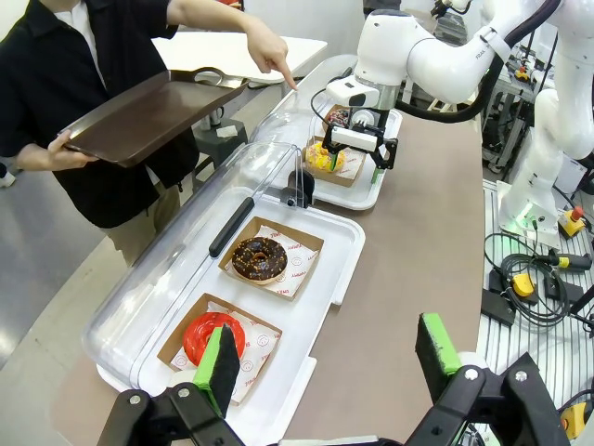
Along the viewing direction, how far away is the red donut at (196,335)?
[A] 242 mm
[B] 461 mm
B
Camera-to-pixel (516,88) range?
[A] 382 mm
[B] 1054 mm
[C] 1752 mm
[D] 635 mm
C
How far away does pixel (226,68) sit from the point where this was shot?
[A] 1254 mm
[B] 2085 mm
A
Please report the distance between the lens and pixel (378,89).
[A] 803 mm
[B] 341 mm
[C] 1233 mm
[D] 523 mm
D
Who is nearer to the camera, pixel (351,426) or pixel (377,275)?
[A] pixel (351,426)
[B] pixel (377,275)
A
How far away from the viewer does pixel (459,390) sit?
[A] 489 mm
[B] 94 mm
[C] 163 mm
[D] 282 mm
B
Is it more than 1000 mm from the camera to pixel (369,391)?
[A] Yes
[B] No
B
